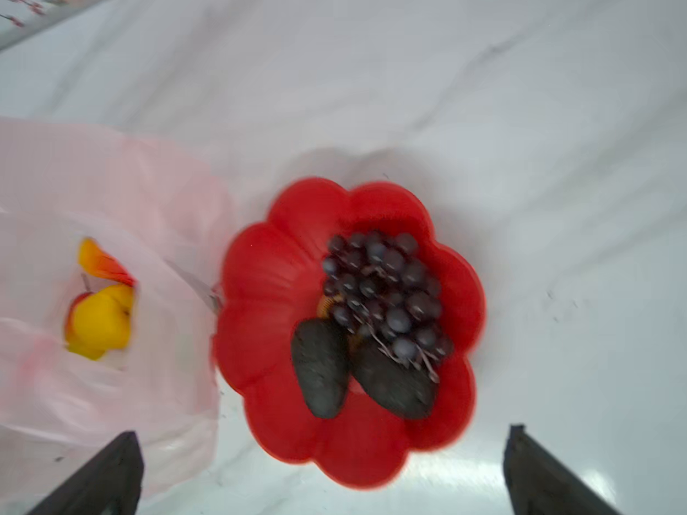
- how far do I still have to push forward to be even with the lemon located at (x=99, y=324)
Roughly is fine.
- 27cm
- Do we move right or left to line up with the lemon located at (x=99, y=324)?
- left
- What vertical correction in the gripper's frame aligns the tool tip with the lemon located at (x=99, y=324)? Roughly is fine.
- down: 17cm
